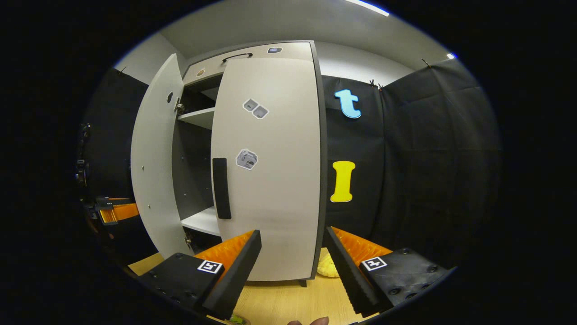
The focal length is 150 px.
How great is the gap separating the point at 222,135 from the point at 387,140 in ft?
3.546

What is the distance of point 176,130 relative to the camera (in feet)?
1.319

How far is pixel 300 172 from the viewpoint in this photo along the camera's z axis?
1.043 feet

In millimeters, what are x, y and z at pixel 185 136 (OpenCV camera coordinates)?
(-419, -132, 461)

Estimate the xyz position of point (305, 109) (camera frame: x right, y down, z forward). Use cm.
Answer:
(3.8, -15.1, 31.5)

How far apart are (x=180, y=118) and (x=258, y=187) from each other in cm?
43.7

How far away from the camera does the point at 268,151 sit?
315 mm

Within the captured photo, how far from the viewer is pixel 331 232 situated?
0.416 feet

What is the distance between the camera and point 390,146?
86.4 centimetres

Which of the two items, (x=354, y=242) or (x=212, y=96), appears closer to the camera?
(x=354, y=242)

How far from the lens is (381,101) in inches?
36.52

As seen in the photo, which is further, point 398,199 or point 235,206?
point 398,199

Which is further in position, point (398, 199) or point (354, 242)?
point (398, 199)

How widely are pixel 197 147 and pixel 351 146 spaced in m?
0.927

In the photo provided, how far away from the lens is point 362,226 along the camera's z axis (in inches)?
37.07

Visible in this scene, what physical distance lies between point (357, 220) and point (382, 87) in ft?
4.272

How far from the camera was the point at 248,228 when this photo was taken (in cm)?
32.0
